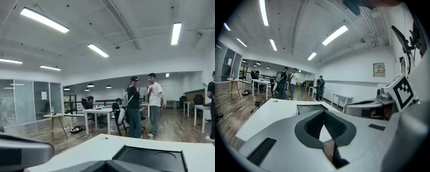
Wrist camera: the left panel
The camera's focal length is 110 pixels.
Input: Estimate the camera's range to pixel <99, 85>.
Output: 5.72 m.
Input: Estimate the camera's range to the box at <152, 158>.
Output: 0.29 m.
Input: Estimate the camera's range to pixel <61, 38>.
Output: 3.85 m.
